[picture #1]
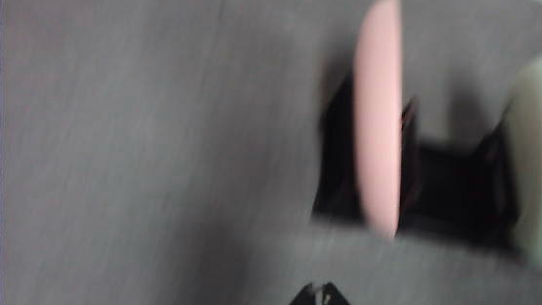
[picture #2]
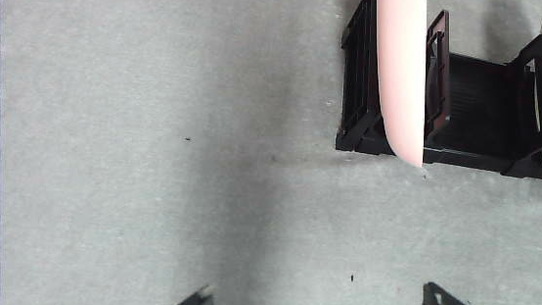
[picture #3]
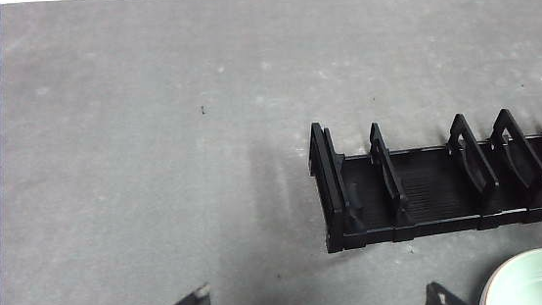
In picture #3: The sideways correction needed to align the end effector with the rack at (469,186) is 6.7 inches right.
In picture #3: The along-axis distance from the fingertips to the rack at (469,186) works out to 14.6 inches.
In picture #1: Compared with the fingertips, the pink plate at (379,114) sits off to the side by 1.5 inches right.
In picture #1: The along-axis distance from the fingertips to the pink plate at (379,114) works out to 7.0 inches.
